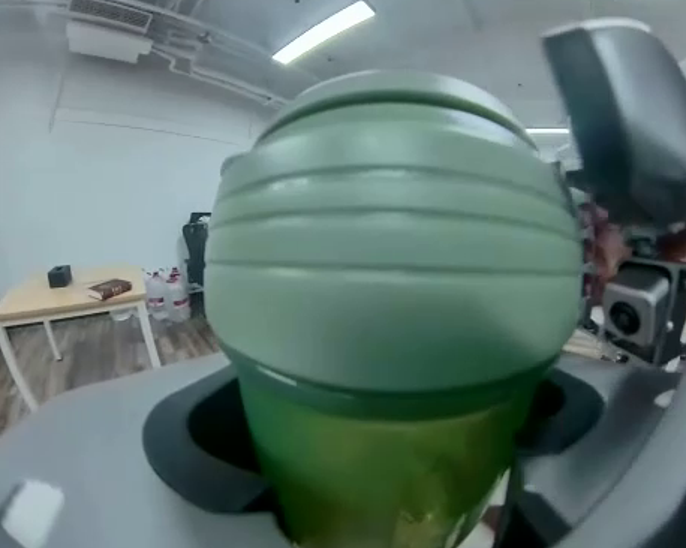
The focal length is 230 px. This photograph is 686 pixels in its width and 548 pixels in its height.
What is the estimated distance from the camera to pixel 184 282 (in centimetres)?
254.5

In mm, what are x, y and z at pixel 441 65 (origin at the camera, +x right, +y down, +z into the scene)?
(1403, -3230, 2363)

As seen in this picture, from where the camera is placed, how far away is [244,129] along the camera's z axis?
285.8 centimetres

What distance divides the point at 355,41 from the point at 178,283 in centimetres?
383.1

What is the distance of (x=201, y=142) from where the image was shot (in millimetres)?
2521

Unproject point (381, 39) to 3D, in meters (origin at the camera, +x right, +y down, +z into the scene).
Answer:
(0.367, -3.140, 2.045)

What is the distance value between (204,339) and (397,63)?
4.50 metres

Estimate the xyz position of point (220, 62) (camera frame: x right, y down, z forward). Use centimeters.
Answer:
(-178.4, -266.6, 209.8)

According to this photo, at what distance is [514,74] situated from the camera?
2044mm

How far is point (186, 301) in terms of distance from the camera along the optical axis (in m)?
2.52

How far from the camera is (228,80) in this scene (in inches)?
78.72

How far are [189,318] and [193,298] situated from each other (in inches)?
16.01

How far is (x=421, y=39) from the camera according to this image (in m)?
1.91

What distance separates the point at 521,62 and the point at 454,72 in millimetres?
1110

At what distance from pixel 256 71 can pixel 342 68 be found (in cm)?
138.3

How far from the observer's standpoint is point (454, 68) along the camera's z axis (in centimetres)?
235.8

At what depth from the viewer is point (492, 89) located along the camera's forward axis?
8.607ft
